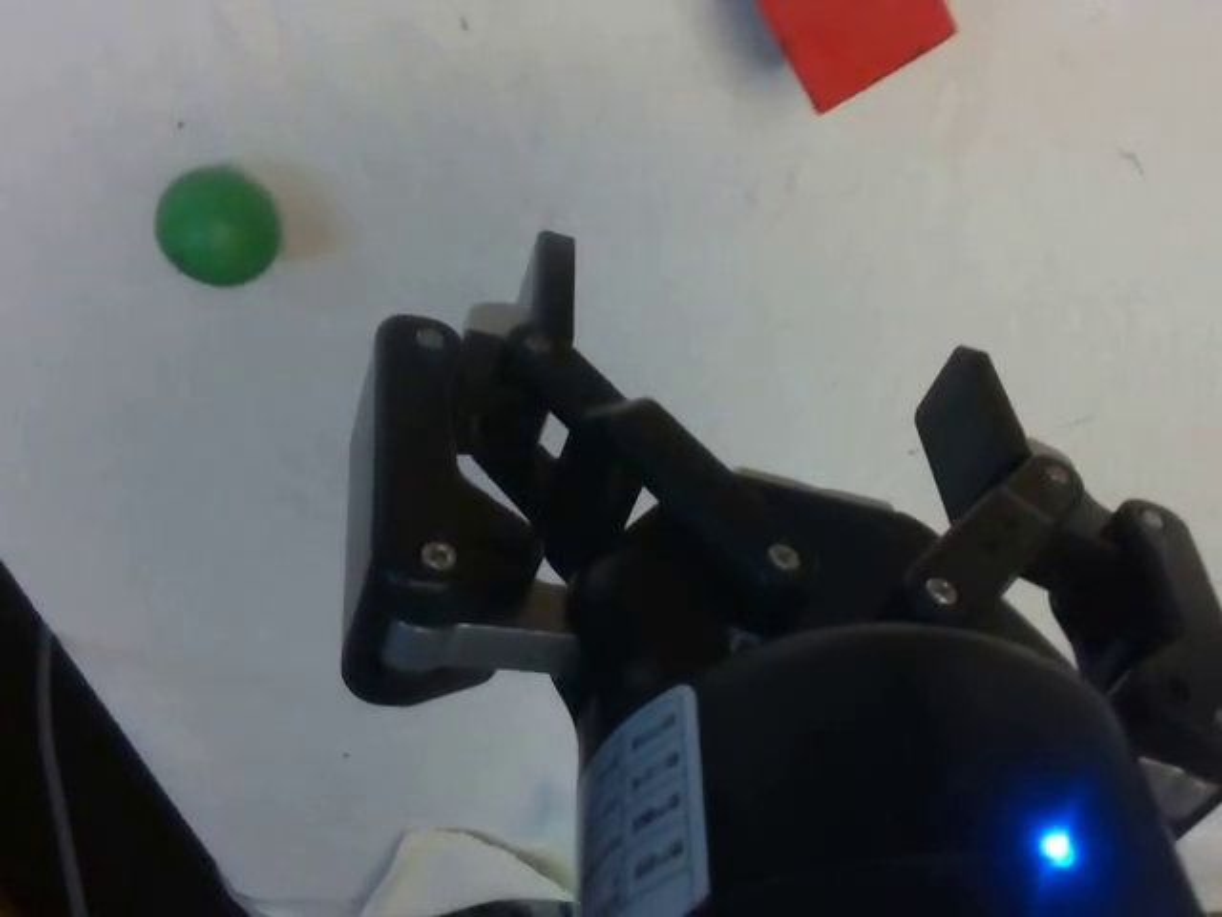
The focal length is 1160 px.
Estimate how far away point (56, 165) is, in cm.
44.1
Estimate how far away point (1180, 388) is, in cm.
52.8
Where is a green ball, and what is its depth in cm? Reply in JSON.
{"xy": [218, 226], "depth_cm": 41.9}
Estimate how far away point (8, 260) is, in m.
0.47
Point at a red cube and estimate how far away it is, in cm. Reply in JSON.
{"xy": [856, 41], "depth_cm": 36.6}
